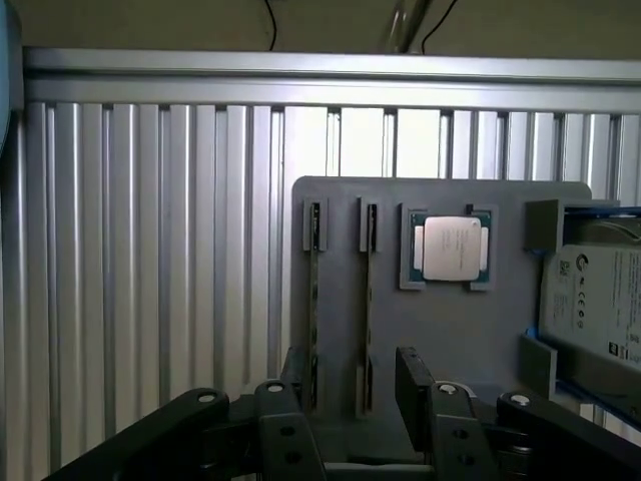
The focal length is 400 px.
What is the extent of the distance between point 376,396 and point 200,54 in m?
0.268

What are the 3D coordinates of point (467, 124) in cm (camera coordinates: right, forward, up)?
(10.4, 27.8, 8.5)

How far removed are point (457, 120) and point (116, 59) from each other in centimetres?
24.2

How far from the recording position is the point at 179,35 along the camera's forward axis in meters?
1.117

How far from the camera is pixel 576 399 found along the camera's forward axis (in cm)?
23.4

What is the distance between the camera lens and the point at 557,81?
27.7 cm

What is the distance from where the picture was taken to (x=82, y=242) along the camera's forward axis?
0.919 ft

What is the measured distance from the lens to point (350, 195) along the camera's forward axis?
0.272m

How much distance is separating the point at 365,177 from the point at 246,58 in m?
0.117

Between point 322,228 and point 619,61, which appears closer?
point 322,228

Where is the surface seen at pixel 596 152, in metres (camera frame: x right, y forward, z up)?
(0.197, 0.278, 0.066)

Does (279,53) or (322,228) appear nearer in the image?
(322,228)

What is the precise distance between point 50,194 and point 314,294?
0.661 ft

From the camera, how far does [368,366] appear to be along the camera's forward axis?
0.854 feet

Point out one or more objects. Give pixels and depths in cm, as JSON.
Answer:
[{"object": "card", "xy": [313, 301], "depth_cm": 27.0}, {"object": "edge-on ram", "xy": [367, 301], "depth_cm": 27.3}, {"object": "holder", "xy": [480, 341], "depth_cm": 27.5}]

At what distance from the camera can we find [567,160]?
0.279m

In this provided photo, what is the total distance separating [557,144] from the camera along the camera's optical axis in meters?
0.281
